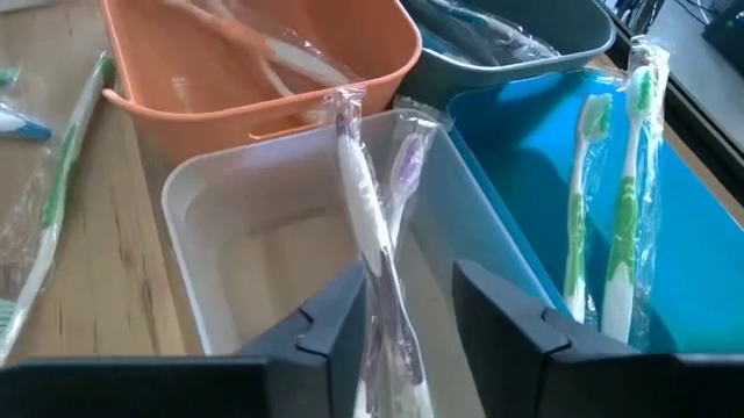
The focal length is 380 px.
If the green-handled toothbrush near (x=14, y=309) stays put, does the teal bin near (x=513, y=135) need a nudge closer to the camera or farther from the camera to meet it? closer
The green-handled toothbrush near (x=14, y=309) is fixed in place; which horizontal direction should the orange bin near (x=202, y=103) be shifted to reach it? left
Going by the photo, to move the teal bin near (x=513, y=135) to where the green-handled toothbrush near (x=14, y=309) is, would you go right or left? left
